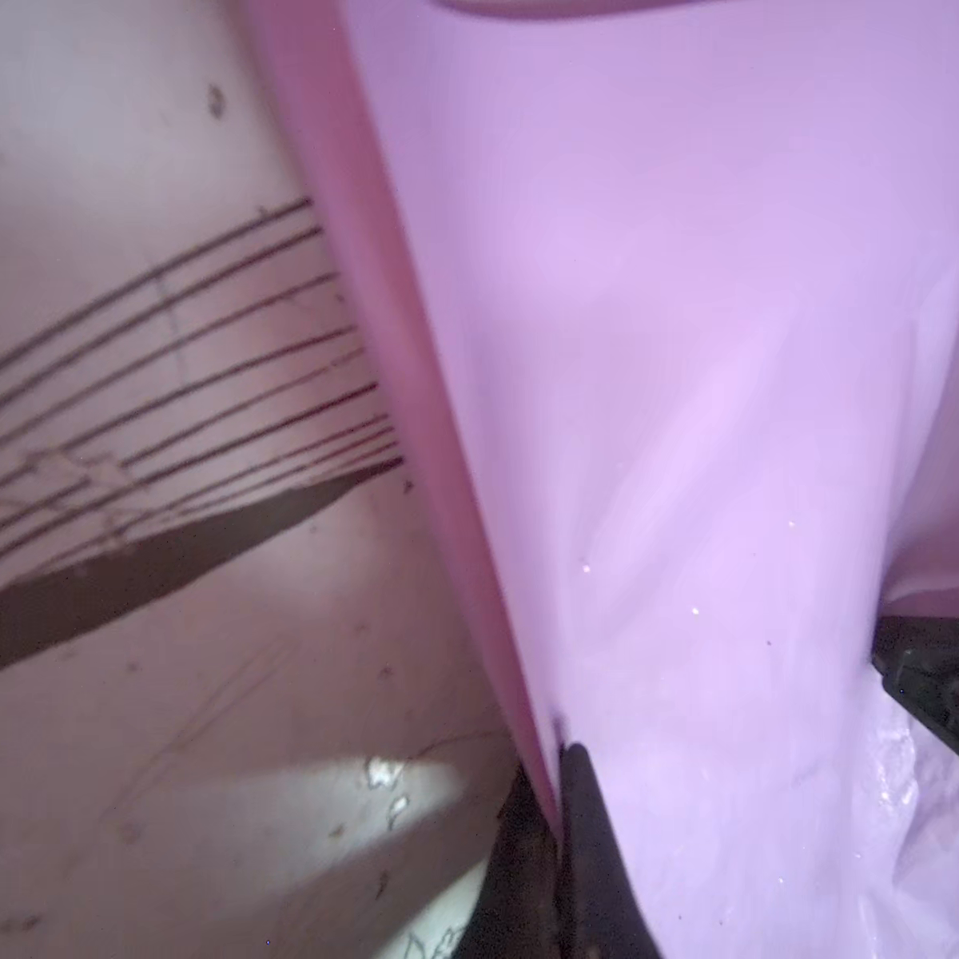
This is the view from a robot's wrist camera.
[request] How far should the hand move laterally to line up with the lilac paper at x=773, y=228?
Options: left 0.036 m | right 0.036 m
[reply] right 0.036 m
[request] So how far away from us is the lilac paper in this picture?
Options: 0.086 m | 0.026 m | 0.048 m
[reply] 0.086 m
[request] In the camera on the hand, the lilac paper is how much up or down from the gripper center line?
Options: up 0.081 m | down 0.081 m
[reply] up 0.081 m
